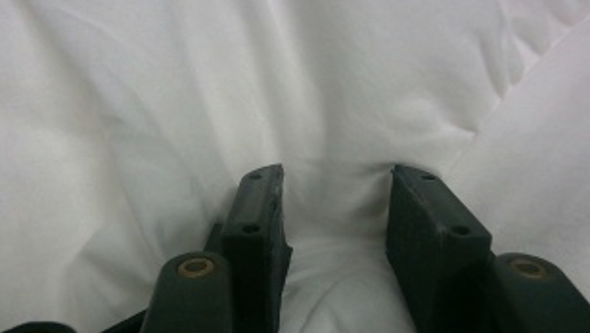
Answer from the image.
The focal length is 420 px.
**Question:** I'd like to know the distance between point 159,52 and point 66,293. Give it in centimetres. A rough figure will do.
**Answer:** about 7 centimetres

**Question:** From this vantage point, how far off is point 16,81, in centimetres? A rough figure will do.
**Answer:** about 11 centimetres

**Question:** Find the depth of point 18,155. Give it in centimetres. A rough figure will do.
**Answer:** about 11 centimetres

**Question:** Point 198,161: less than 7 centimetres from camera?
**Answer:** nope

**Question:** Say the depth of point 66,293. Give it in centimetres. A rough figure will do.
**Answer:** about 10 centimetres

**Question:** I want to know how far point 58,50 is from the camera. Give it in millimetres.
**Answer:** about 117 millimetres

